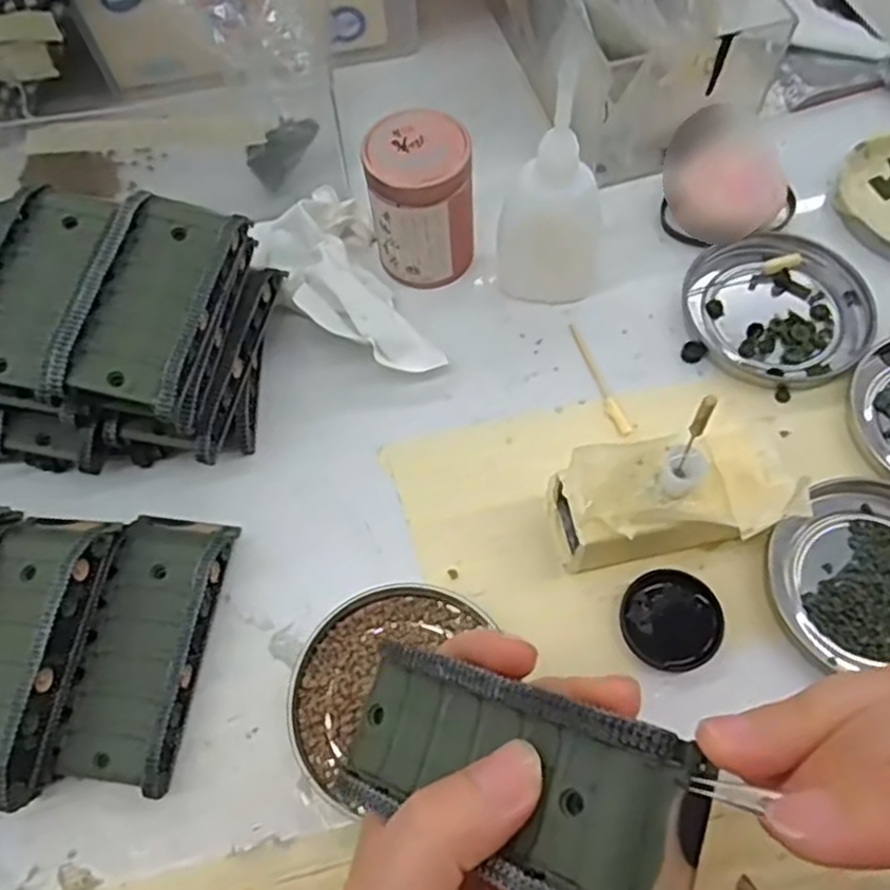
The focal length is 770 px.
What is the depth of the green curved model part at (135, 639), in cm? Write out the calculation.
Edge pixels: (181, 520), (108, 780)
True size ≈ 9.8 cm
Size in the image = √((181 − 108)² + (780 − 520)²) = 270 px
Depth = focal length × true size / size in the image = 770 × 9.8 / 270 = 27.9 cm
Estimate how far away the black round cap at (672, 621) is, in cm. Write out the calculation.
Edge pixels: (619, 622), (724, 622)
True size ≈ 3.8 cm
Size in the image = 724 − 619 = 105 px
Depth = focal length × true size / size in the image = 770 × 3.8 / 105 = 27.9 cm
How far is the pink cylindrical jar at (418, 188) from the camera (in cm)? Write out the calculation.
Edge pixels: (414, 108), (420, 288)
True size ≈ 7.9 cm
Size in the image = √((420 − 414)² + (288 − 108)²) = 180 px
Depth = focal length × true size / size in the image = 770 × 7.9 / 180 = 33.8 cm
